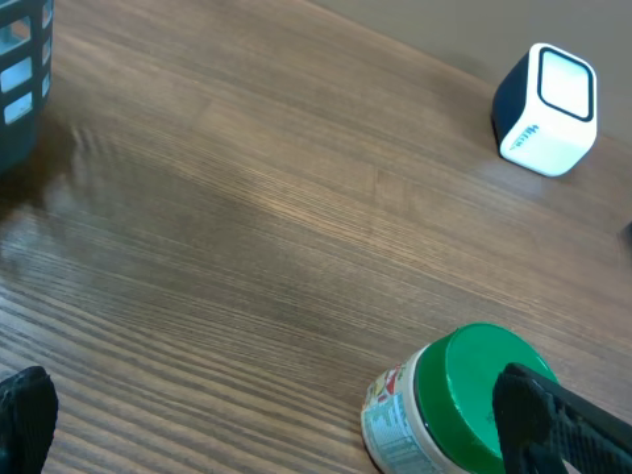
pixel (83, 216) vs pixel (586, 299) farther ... pixel (586, 299)
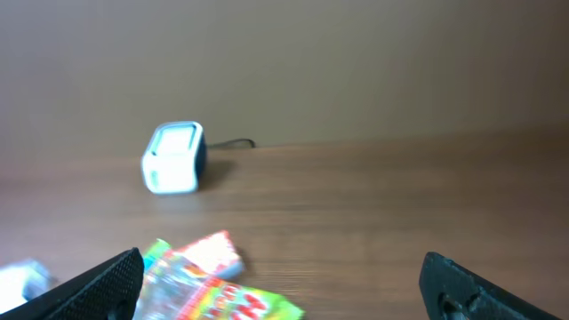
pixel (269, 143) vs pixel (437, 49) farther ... pixel (269, 143)
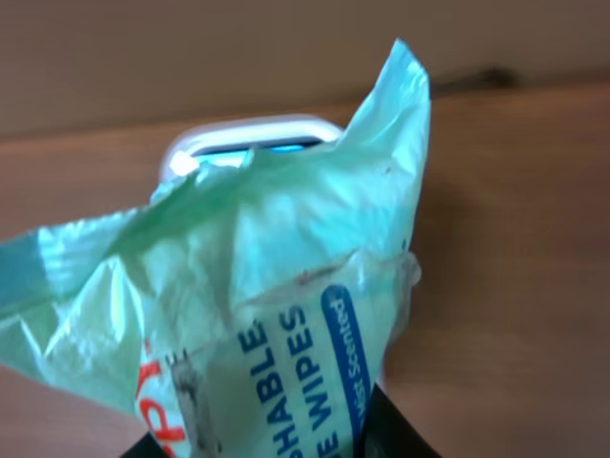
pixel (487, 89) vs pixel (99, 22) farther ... pixel (487, 89)
